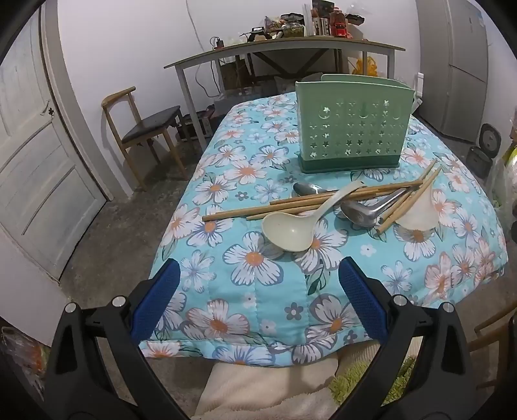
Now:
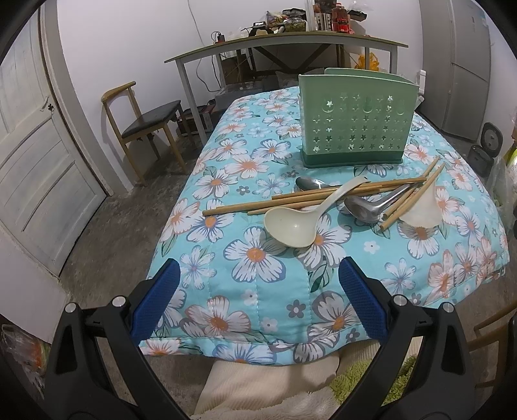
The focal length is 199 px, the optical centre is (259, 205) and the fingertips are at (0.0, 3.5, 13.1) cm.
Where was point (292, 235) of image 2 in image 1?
[290, 239]
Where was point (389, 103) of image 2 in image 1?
[385, 108]
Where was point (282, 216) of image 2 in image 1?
[280, 221]
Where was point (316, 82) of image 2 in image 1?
[312, 89]
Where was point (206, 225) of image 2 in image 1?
[205, 230]
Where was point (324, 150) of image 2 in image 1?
[321, 156]
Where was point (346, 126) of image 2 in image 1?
[343, 131]
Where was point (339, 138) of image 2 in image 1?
[336, 144]
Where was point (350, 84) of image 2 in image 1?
[346, 90]
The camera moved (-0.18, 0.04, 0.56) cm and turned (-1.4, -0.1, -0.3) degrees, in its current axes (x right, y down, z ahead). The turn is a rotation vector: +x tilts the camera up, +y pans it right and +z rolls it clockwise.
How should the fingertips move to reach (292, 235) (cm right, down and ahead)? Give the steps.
Match in image 1: (290, 239)
Lens distortion: small
Corrected for the turn = (290, 239) rotated by (1.4, 0.1, 0.3) degrees = (290, 234)
Parallax in x = 290 − 292 = -2 px, too small to triangulate
Depth ≈ 20.3 cm
Right of the camera = (x − centre x) × depth ÷ focal length = (292 − 259) × 20.3 ÷ 199 = 3.4 cm
Down from the camera = (y − centre y) × depth ÷ focal length = (235 − 205) × 20.3 ÷ 199 = 3.1 cm
From the fingertips = (right, down, depth) − fingertips = (3.4, 3.1, 20.3) − (0.0, 3.5, 13.1) = (3.4, -0.4, 7.2) cm
Between the fingers? no
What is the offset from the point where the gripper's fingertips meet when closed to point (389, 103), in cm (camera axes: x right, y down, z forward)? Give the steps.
Match in image 1: (385, 108)
Lens distortion: too large to triangulate
Depth ≈ 20.8 cm
Right of the camera ≈ 18.3 cm
Down from the camera ≈ -14.3 cm
From the fingertips = (right, down, depth) − fingertips = (18.3, -14.3, 20.8) − (0.0, 3.5, 13.1) = (18.3, -17.8, 7.7) cm
Between the fingers? no
